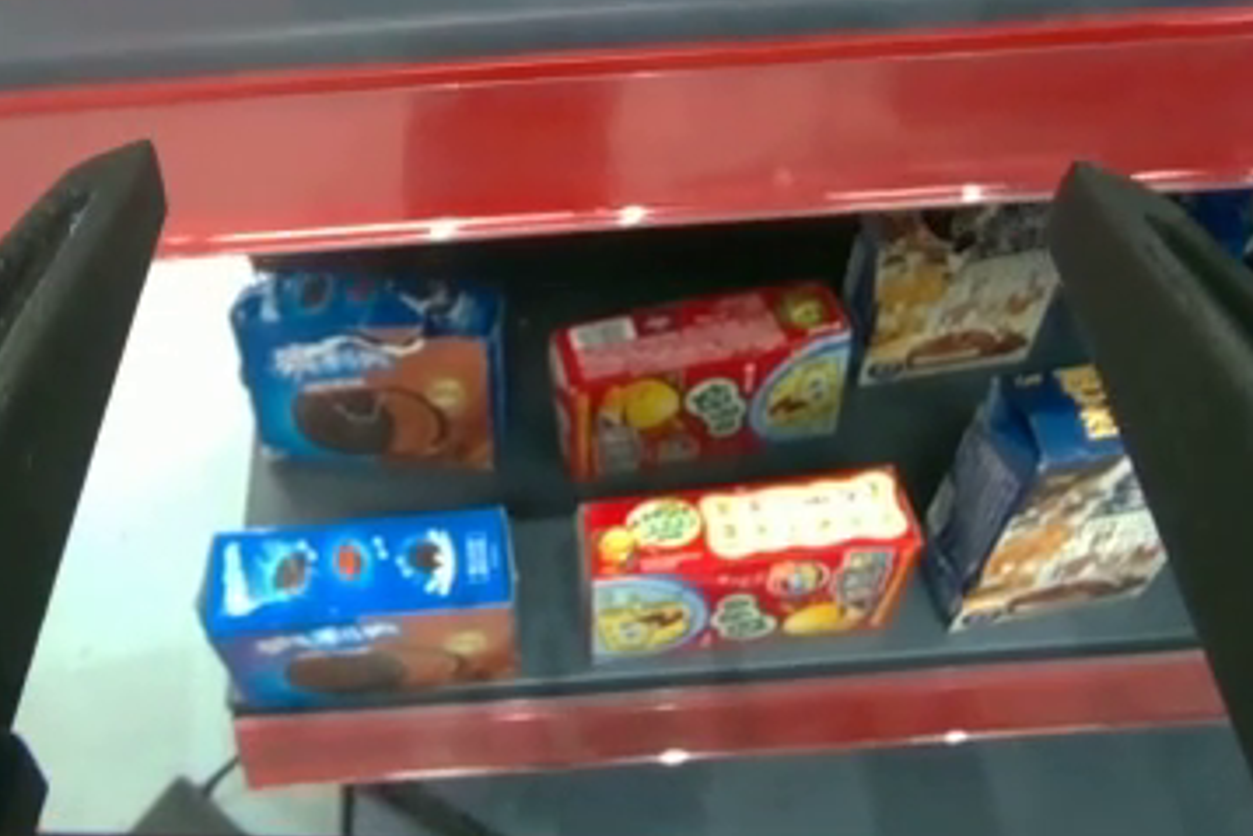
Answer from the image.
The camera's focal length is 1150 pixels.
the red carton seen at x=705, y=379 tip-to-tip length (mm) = 143
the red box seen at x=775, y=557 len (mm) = 142
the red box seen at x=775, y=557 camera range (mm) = 484
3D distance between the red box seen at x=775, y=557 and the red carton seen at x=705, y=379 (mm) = 100
